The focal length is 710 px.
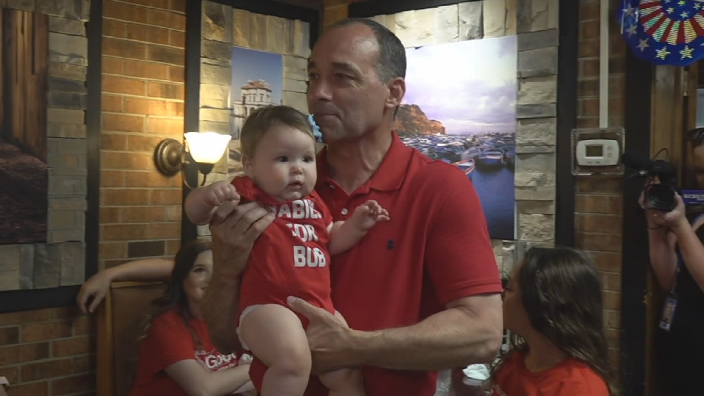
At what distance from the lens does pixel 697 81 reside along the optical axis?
327cm

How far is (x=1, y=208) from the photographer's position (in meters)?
3.12

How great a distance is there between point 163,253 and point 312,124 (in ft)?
7.69

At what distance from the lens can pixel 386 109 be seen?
1668mm

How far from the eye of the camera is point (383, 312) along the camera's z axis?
153 centimetres

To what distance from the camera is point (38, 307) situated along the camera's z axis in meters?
3.26

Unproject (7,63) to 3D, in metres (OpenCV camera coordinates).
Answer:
(-1.50, -0.59, 3.12)

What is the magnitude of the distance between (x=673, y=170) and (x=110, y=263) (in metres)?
2.63

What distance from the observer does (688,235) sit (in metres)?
2.86

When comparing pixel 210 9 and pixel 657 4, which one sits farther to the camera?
pixel 210 9

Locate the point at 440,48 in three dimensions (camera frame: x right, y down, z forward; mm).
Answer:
(465, -790, 3764)

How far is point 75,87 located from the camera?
3.31 metres

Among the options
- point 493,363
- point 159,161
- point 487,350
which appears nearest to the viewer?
point 487,350

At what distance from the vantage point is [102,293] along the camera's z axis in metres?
3.34

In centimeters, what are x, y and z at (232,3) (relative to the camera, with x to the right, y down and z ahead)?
(-65, -106, 388)

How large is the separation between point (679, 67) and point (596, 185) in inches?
24.5

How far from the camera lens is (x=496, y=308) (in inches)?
59.6

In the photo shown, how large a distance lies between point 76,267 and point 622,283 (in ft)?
8.24

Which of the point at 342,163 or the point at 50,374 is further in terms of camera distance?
the point at 50,374

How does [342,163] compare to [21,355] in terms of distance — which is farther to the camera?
[21,355]

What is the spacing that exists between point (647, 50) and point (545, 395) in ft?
5.51

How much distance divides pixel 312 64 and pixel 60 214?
2.10 m

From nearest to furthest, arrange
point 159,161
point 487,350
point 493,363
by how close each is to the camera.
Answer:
point 487,350 < point 493,363 < point 159,161
